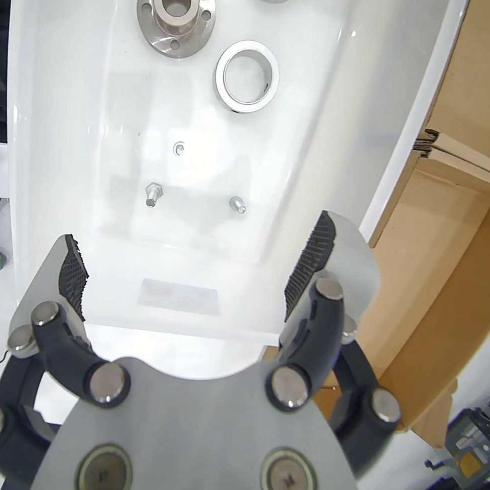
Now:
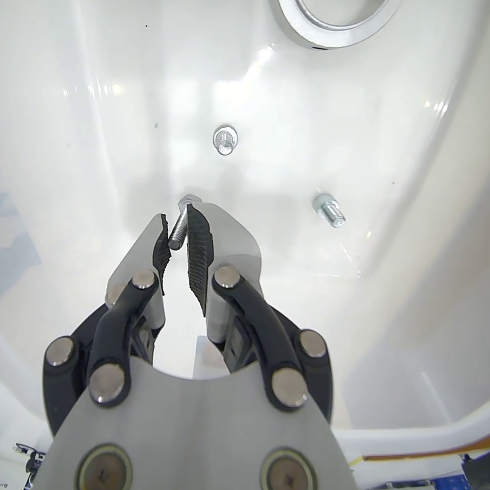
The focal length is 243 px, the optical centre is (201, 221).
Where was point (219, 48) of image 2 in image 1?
[183, 100]
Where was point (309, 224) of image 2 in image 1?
[225, 216]
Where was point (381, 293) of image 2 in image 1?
[273, 278]
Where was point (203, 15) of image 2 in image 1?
[177, 81]
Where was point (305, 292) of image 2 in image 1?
[222, 274]
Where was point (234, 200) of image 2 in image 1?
[179, 193]
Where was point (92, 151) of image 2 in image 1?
[87, 141]
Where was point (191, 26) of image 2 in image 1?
[170, 85]
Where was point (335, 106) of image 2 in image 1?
[242, 144]
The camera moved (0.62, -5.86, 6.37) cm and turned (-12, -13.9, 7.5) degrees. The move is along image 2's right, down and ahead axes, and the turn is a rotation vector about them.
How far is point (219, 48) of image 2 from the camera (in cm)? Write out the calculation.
Match in image 1: (183, 100)
Lens distortion: too large to triangulate
Estimated depth ~ 10.4 cm
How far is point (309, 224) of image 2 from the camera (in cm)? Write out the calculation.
Match in image 1: (225, 216)
Lens distortion: small
With the camera's turn undone = (225, 216) rotated by (12, 13.9, -7.5) degrees = (284, 155)
Parallax in y = 155 - 224 = -69 px
Pixels from centre = 155 - 221 = -66 px
Depth = (focal length * move down - pixels from centre * move ahead) / parallax = (243 * (-5.86) - (-66) * 6.37) / (-69) = (-1423.98 - (-420.42)) / (-69) = -1003.56 / (-69) = 14.5 cm
